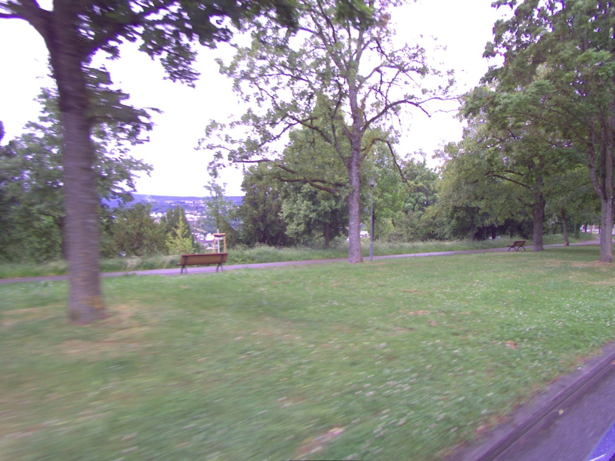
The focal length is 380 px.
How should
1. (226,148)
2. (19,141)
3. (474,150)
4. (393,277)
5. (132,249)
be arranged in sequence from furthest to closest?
(132,249)
(474,150)
(226,148)
(19,141)
(393,277)

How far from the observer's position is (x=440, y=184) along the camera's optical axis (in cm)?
2718

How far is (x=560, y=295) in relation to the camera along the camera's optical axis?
7062 mm

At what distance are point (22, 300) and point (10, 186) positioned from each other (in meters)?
13.6

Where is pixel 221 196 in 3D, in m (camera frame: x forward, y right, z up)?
(20.60, -4.53, 1.74)

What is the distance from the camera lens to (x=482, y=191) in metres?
23.3

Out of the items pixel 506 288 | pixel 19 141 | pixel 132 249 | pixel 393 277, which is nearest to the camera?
pixel 506 288

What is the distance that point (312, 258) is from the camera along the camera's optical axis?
2181cm

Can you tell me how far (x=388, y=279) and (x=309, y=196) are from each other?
15010 millimetres

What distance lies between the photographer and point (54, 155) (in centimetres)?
1158

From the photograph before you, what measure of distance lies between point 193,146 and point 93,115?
10337 mm

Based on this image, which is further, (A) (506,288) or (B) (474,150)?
(B) (474,150)

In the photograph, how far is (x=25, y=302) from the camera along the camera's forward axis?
6.35 m

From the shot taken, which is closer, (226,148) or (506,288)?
(506,288)

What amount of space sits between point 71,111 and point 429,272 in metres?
9.02

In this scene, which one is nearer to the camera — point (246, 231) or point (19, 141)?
point (19, 141)

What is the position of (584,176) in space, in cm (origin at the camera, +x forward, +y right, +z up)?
(2105, 1584, 298)

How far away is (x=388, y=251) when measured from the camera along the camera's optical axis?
2544 cm

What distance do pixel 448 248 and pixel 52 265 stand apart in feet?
82.2

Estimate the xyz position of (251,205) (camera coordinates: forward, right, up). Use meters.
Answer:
(32.34, -4.69, 2.03)

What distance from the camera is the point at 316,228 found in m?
23.5

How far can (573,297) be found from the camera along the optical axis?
6597 mm

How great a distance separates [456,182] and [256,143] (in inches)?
626
